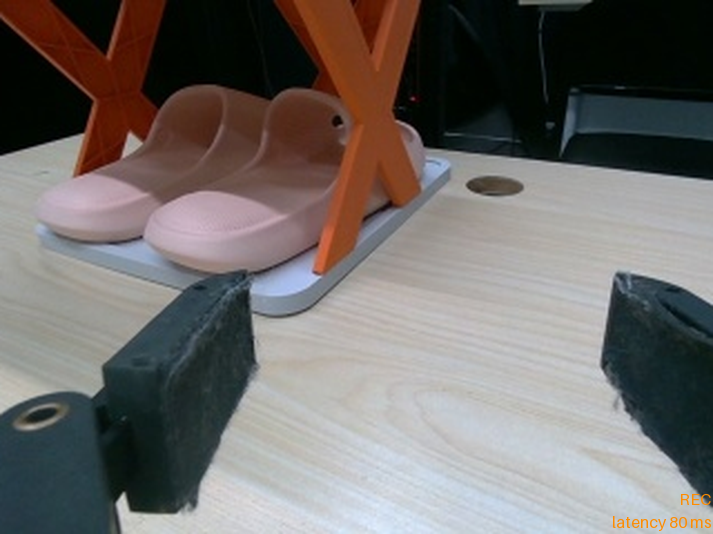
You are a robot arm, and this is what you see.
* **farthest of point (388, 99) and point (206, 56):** point (206, 56)
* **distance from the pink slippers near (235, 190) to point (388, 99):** 0.11 metres
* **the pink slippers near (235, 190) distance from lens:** 0.31 metres
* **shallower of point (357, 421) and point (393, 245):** point (357, 421)
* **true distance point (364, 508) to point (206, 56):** 1.67 metres
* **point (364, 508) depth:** 0.17 metres
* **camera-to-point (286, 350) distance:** 0.24 metres
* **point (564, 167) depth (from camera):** 0.45 metres
